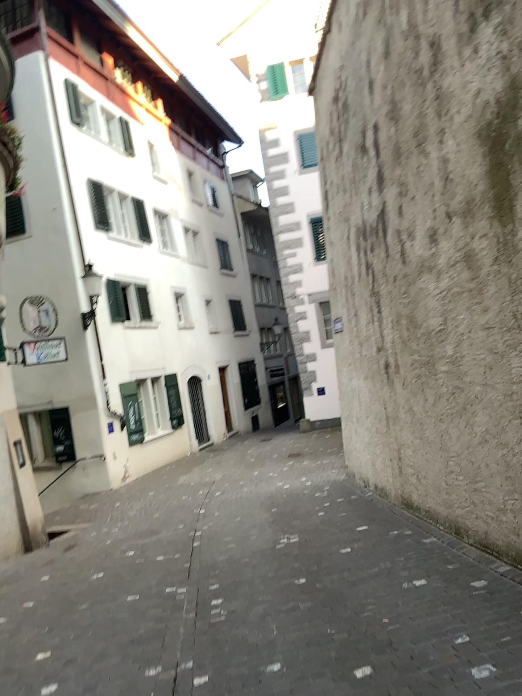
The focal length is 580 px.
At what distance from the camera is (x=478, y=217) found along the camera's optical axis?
3875 millimetres

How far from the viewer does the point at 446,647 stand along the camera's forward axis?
2891mm

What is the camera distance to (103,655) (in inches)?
141

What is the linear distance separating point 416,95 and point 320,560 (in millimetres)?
3969

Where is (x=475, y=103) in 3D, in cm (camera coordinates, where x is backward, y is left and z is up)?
(-376, -140, 154)

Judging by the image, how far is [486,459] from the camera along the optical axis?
4.29m

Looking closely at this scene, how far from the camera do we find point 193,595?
4.52m

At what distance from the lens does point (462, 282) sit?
418 centimetres

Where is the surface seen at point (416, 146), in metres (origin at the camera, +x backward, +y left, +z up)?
(-4.95, -1.34, 1.66)

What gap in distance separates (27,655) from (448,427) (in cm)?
342

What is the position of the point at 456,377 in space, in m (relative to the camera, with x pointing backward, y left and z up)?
(-4.43, -1.50, -0.29)

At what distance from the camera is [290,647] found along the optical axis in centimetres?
328

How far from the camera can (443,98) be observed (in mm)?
4301

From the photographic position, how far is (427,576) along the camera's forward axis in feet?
13.1
